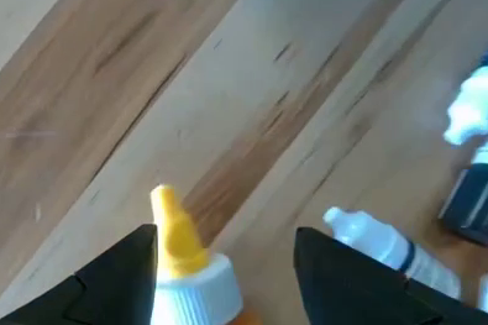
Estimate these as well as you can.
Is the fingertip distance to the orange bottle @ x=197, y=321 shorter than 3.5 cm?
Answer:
yes
